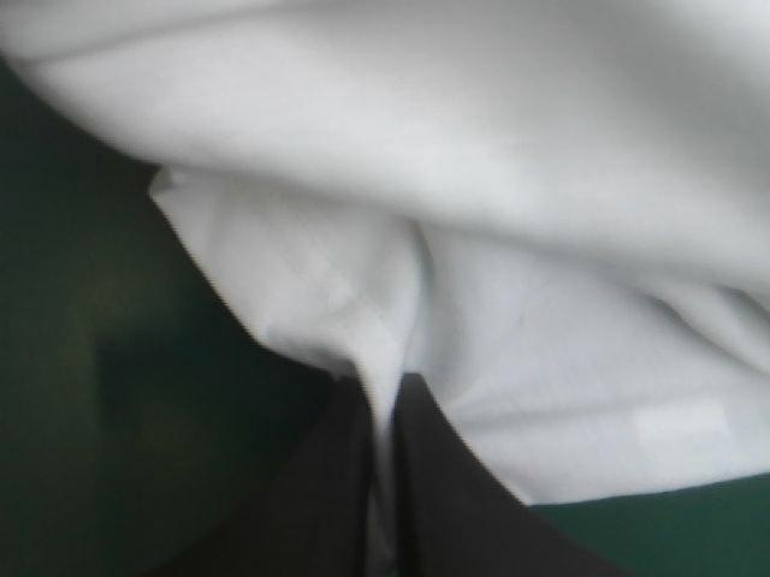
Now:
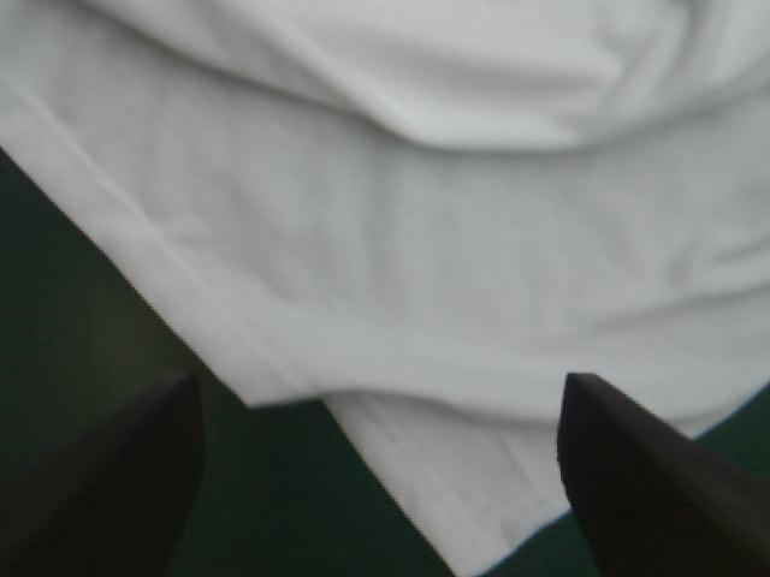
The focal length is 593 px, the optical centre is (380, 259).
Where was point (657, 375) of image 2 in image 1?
out of view
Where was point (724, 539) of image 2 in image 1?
on the gripper
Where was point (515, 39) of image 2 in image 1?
out of view
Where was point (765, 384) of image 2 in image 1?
out of view
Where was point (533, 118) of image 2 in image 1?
out of view
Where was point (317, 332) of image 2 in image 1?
out of view
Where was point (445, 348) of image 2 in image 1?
out of view
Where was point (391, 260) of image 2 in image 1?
out of view
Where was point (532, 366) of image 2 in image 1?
out of view
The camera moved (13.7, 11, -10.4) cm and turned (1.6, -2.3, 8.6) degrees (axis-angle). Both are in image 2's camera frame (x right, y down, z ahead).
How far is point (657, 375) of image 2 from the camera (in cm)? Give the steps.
Same point in image 1: out of view, so can't triangulate
Depth ≈ 25.4 cm
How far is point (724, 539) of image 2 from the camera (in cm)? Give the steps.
Same point in image 1: it moves with the camera, so can't triangulate
Depth ≈ 6.7 cm
